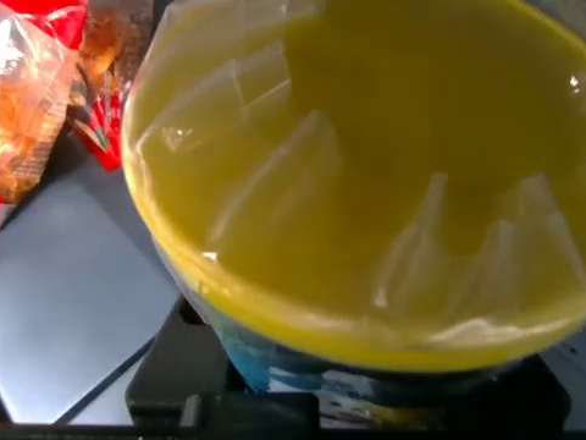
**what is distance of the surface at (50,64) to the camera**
about 288 mm

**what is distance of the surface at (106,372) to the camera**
about 276 mm

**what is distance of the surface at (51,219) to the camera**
about 352 mm

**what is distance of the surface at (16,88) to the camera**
about 290 mm

